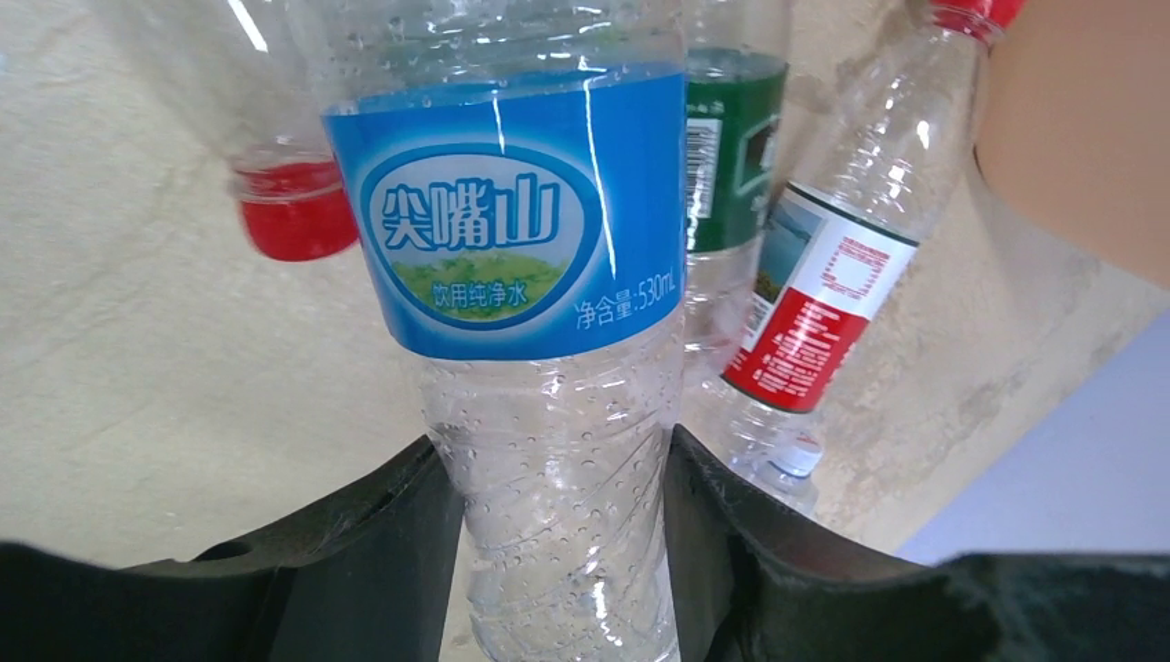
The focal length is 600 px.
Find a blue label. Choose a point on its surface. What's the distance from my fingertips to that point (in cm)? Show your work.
Where the fingertips would meet: at (563, 433), depth ≈ 14.8 cm
Blue label: at (518, 192), depth ≈ 8.5 cm
Ahead = object depth - fingertip depth = 8.5 - 14.8 = -6.3 cm
Right of the fingertips ≈ -0.4 cm
Down from the fingertips ≈ -4.5 cm
Straight-line distance = √(ahead² + right² + down²) = √((-6.3)² + (-0.4)² + (-4.5)²) = 7.8 cm
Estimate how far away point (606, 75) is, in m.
0.083
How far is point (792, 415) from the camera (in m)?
0.278
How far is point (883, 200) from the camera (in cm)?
23.7
